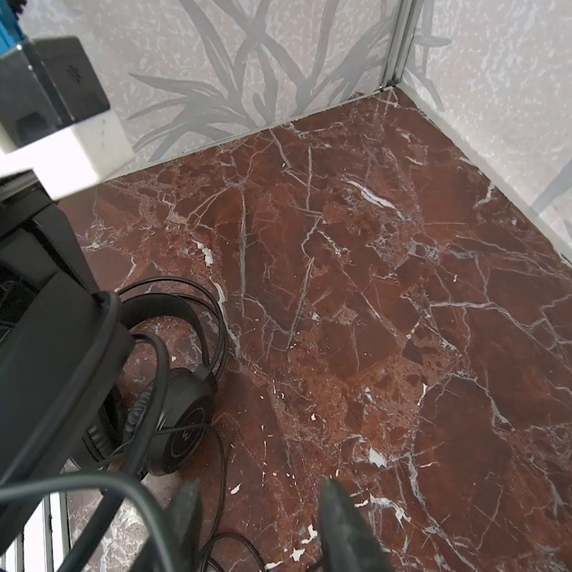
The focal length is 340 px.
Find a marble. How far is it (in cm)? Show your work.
Pixel: (439, 373)
Edges: (257, 546), (556, 253)
Apparent size = √((556 − 257)² + (546 − 253)²) = 419 px
Actual size ≈ 53.3 cm
Distance from the camera = focal length × actual size / apparent size = 340 × 53.3 / 419 = 43.3 cm
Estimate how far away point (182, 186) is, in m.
0.598
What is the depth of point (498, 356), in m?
0.425
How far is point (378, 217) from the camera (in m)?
0.538
